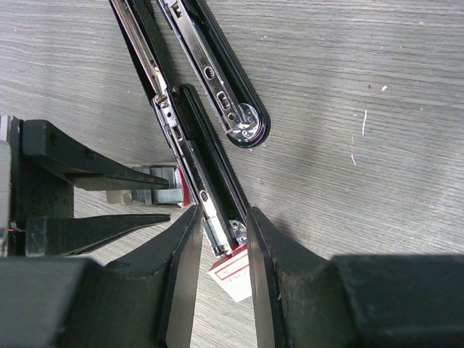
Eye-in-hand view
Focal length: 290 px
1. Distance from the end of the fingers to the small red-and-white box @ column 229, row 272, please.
10.3 centimeters
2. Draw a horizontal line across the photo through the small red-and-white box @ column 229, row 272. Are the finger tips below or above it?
above
